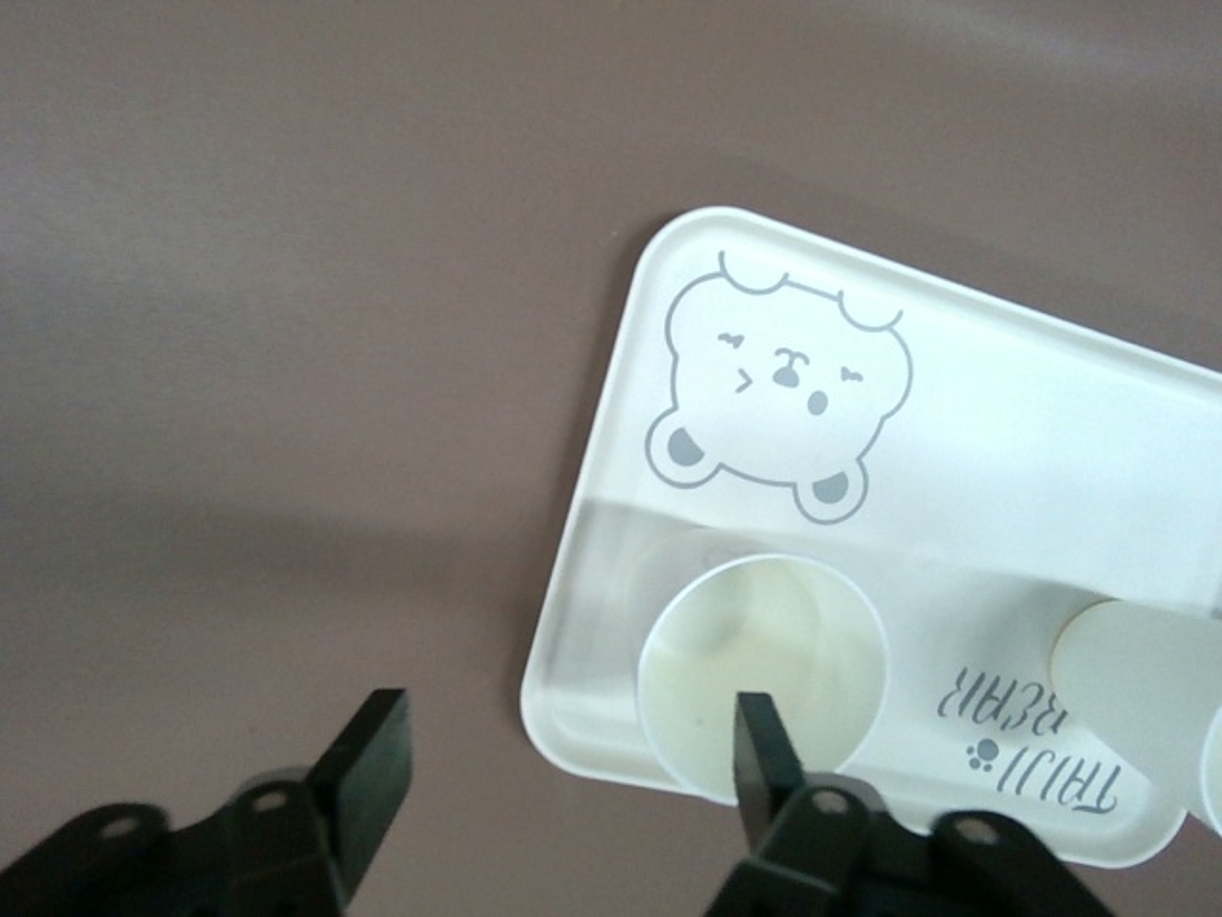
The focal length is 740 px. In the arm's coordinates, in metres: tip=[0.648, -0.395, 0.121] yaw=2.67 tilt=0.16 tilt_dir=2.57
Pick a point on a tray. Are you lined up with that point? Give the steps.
Tray: pixel (999, 467)
Spot straight below the gripper: (541, 602)
Offset right in the picture ≈ 0.191 m
Offset up in the picture ≈ 0.044 m
Picture right, in the arm's axes = (cos(yaw), sin(yaw)) = (cos(2.67), sin(2.67)) = (-0.891, 0.454)
Picture up, in the arm's axes = (-sin(yaw), cos(yaw)) = (-0.454, -0.891)
Move = offset right · picture right + offset up · picture up = 0.191 · (-0.891, 0.454) + 0.044 · (-0.454, -0.891) = (-0.190, 0.048) m
Goal = tip + move = (0.648, -0.395) + (-0.190, 0.048) = (0.458, -0.347) m
Distance to move = √((-0.190)² + 0.048²) = 0.196 m
Lined up (within 0.02 m)? 0.196 ≥ 0.02, so no
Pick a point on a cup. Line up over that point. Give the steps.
Cup: pixel (1135, 667)
Spot straight below the gripper: (541, 602)
Offset right in the picture ≈ 0.223 m
Offset up in the picture ≈ -0.031 m
Picture right, in the arm's axes = (cos(yaw), sin(yaw)) = (cos(2.67), sin(2.67)) = (-0.891, 0.454)
Picture up, in the arm's axes = (-sin(yaw), cos(yaw)) = (-0.454, -0.891)
Move = offset right · picture right + offset up · picture up = 0.223 · (-0.891, 0.454) + (-0.031) · (-0.454, -0.891) = (-0.185, 0.129) m
Goal = tip + move = (0.648, -0.395) + (-0.185, 0.129) = (0.463, -0.266) m
Distance to move = √((-0.185)² + 0.129²) = 0.226 m
Already lined up (within 0.02 m)? 0.226 ≥ 0.02, so no
